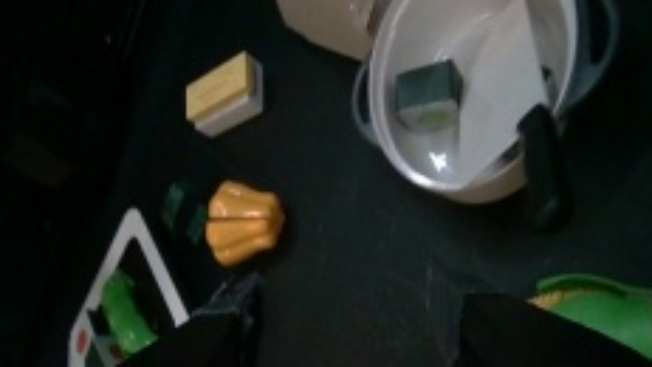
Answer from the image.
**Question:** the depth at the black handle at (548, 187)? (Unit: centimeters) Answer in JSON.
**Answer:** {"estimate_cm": 17.0}

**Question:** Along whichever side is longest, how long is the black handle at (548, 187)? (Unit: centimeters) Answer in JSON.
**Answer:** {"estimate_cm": 4.8}

